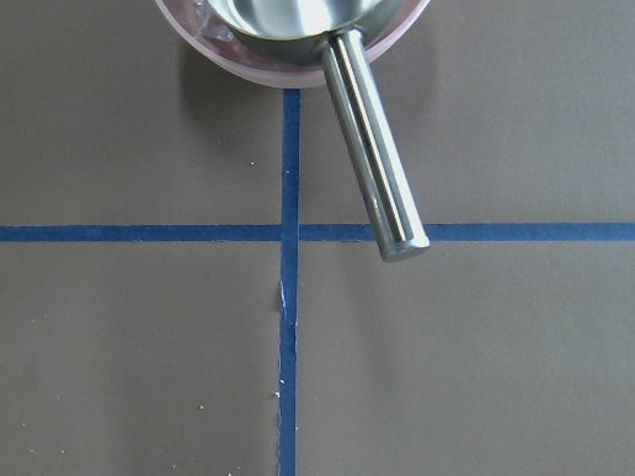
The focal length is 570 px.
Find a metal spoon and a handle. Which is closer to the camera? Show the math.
Metal spoon: pixel (304, 30), depth ≈ 24.9 cm
Handle: pixel (391, 209), depth ≈ 21.9 cm
Comparison: 21.9 < 24.9
Answer: handle
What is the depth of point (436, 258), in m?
0.33
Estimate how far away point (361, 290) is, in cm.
33.1
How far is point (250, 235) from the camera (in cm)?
33.8
